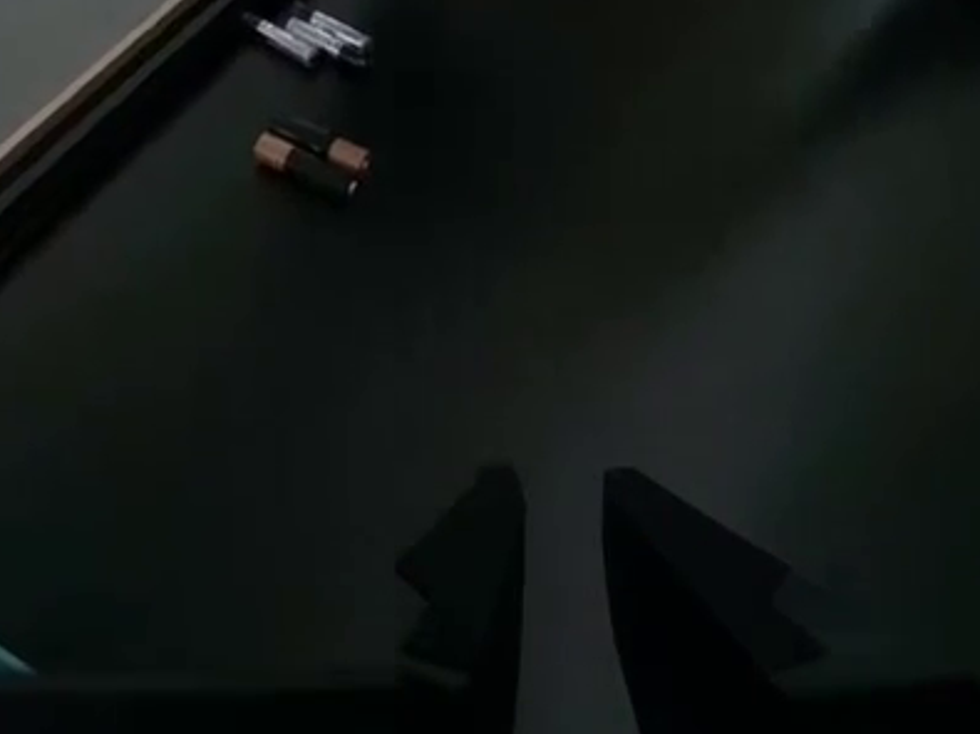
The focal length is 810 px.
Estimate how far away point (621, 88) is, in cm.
41.9
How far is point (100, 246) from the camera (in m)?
0.346
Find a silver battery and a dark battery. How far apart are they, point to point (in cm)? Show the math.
Silver battery: pixel (289, 45), depth ≈ 39.5 cm
Dark battery: pixel (279, 154), depth ≈ 36.3 cm
Difference across the image ≈ 6.3 cm
Depth difference = 39.5 - 36.3 = 3.2 cm
Distance = sqrt(difference across the image^2 + depth difference^2) = sqrt(6.3^2 + 3.2^2) = 7.1 cm
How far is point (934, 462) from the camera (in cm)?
35.1
